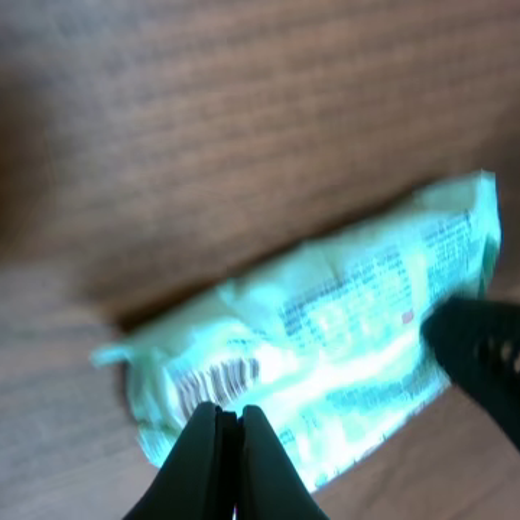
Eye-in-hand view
Input: The green packet at pixel <292, 341>: still ahead of the fingertips after they advance 0.015 meters in the direction they face?
Output: Yep.
Input: Looking down from my wrist, is the green packet at pixel <292, 341> off to my left?
Output: Nope.
